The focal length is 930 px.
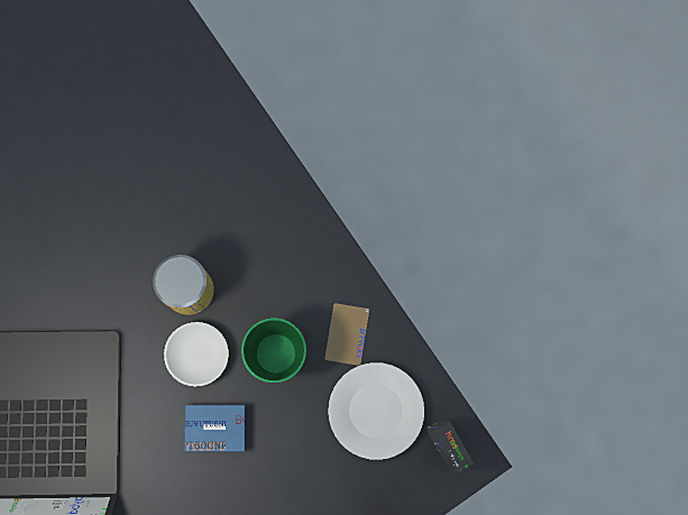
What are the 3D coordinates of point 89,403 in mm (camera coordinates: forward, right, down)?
(1348, -371, 212)

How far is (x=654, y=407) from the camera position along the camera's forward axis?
7.388ft

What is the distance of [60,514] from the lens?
1.281m

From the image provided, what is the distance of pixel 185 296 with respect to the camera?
1280 millimetres

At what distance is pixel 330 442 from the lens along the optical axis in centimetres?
136.5

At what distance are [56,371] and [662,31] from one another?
177.5 centimetres

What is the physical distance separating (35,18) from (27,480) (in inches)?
27.62

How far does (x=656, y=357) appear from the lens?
2.271 metres

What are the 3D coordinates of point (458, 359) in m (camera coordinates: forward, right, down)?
(2.251, 0.276, 0.247)

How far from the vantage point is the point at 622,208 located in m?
2.326

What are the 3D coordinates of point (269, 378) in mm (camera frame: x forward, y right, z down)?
(1303, -104, 170)

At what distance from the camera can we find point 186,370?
4.486ft

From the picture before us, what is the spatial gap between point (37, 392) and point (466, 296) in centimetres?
119.3

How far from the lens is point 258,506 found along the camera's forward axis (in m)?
1.347

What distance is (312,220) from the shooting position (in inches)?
55.75

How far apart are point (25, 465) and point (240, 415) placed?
0.319 m
